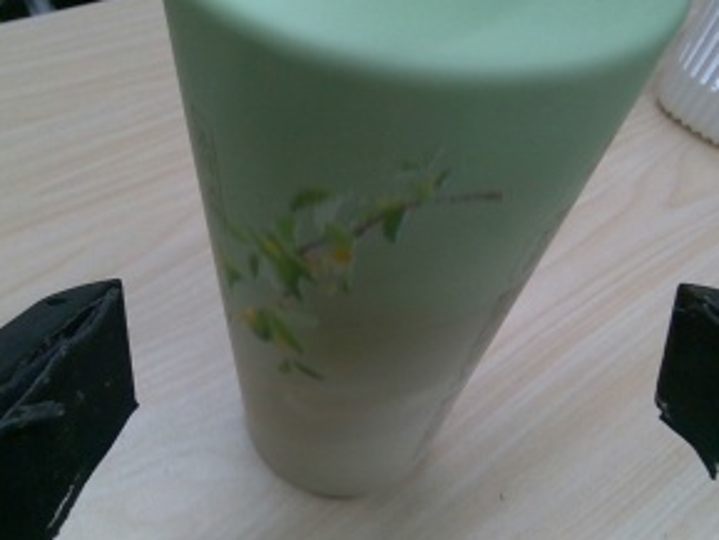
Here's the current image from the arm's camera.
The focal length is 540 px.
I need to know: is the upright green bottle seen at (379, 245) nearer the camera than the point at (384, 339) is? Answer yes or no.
Yes.

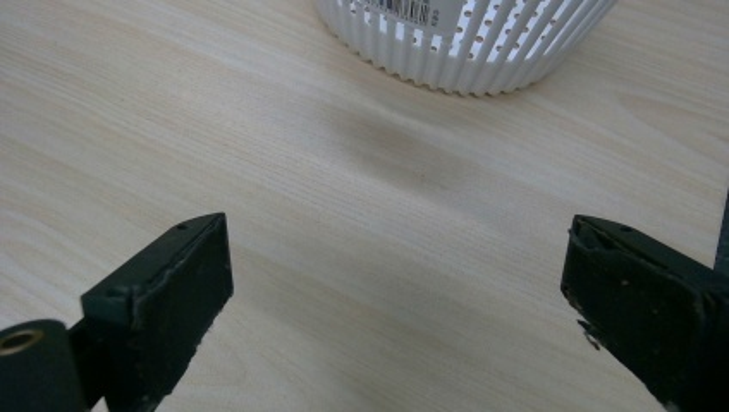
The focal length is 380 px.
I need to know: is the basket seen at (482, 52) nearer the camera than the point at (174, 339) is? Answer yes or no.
No.

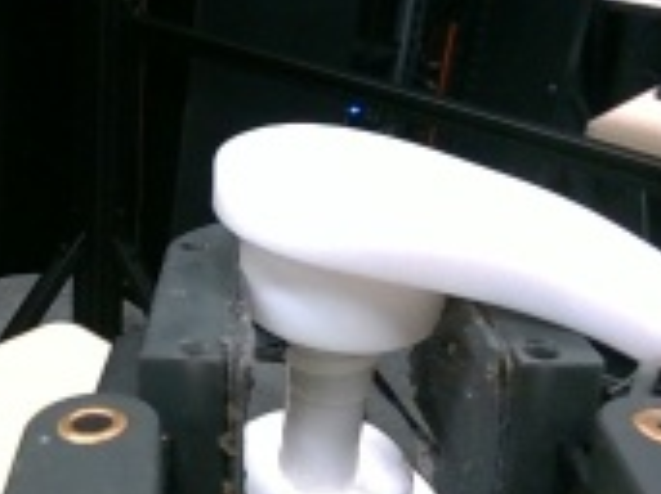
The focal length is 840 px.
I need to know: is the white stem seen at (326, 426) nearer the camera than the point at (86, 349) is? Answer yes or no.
Yes.

